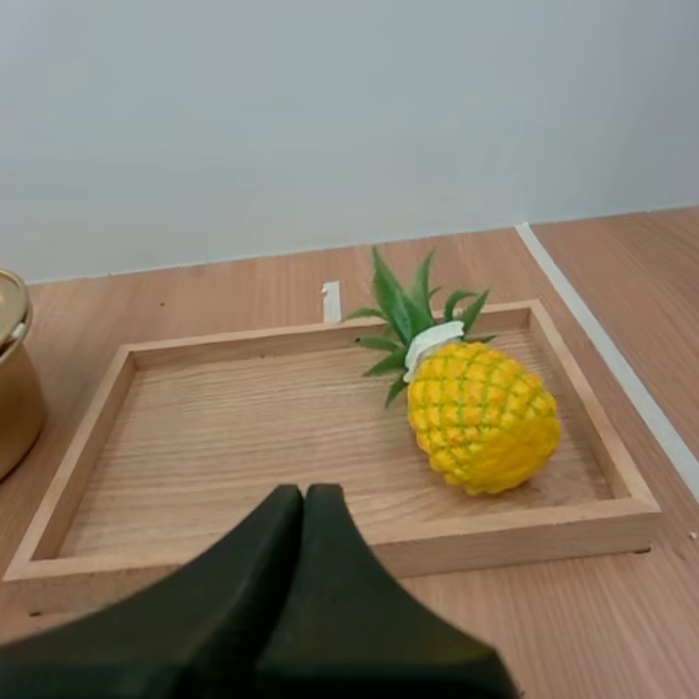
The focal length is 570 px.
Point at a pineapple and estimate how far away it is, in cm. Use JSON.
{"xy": [481, 414], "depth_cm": 22.1}
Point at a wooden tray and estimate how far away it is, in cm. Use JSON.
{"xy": [200, 423], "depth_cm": 30.7}
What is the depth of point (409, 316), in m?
0.273
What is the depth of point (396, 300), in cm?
27.7
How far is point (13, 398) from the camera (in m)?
0.290
